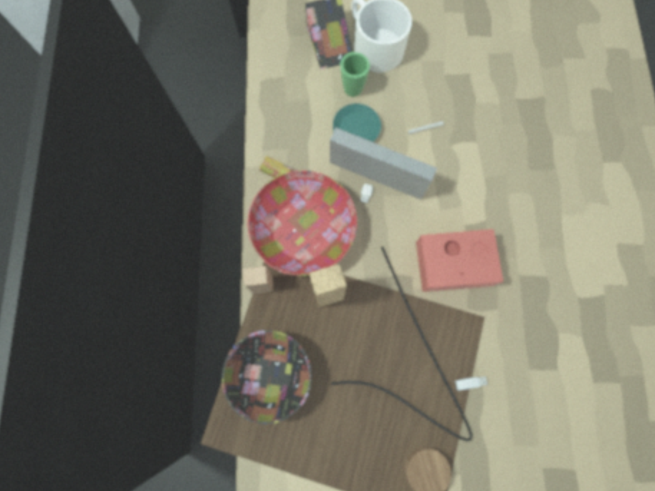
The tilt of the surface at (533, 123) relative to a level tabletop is 0 degrees.
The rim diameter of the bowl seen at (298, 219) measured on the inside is 0.171 m.
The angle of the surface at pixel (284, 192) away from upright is 39 degrees.
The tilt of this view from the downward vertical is 13 degrees.
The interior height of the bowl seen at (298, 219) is 0.052 m.
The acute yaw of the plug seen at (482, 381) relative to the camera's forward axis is 82 degrees.
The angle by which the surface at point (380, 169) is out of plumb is 0 degrees.
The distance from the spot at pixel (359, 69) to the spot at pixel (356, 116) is 0.082 m.
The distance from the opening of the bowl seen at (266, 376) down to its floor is 0.051 m.
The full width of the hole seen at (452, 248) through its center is 0.026 m.
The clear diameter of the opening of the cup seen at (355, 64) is 0.041 m.
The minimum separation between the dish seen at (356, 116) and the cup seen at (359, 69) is 0.018 m.
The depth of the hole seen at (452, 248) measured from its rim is 0.015 m.
